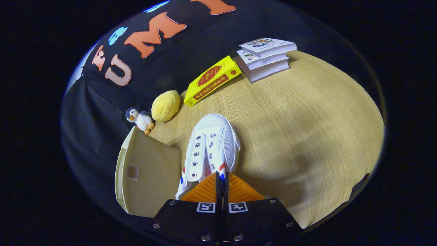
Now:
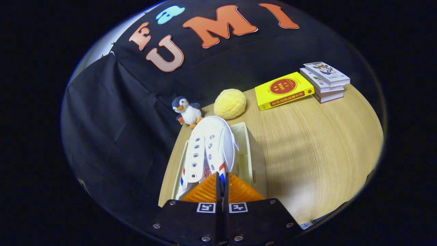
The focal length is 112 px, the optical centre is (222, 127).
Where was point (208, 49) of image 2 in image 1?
[147, 58]
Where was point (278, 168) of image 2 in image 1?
hidden
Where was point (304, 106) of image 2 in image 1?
[230, 91]
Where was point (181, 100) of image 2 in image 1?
[130, 111]
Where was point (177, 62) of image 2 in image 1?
[127, 75]
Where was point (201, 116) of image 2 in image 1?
[151, 121]
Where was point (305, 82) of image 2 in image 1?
[229, 64]
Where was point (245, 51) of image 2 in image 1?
[178, 51]
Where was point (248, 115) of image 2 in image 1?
[180, 114]
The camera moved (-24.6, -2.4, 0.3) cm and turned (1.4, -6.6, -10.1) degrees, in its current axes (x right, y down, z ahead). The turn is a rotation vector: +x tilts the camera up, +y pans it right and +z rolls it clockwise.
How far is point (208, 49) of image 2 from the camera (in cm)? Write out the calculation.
Same point in image 1: (147, 58)
Lens distortion: too large to triangulate
Estimated depth ≈ 52.3 cm
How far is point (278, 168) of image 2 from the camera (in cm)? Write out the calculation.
Same point in image 1: hidden, so can't triangulate
Estimated depth ≈ 28.0 cm
